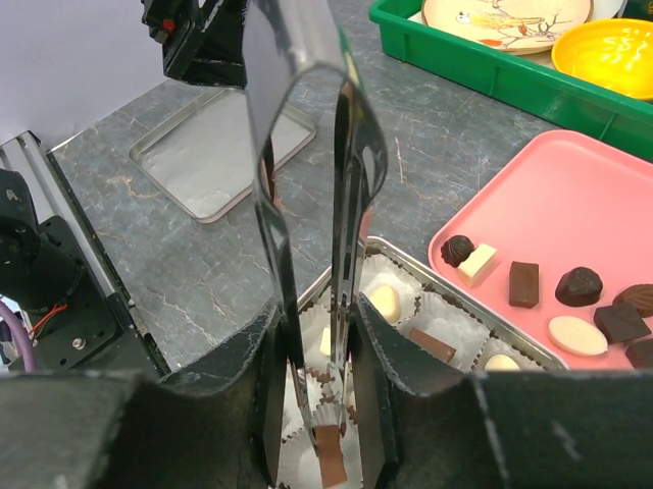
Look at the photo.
**Please say if the brown chocolate bar near <524, 274> is on the left or right of the tool.**
right

**Please say if the green tray near <565, 101> is on the left or right of the tool.**
right

**gripper pushed 7.2 in where it points... still short of the green tray near <565, 101>? (yes/no)**
yes

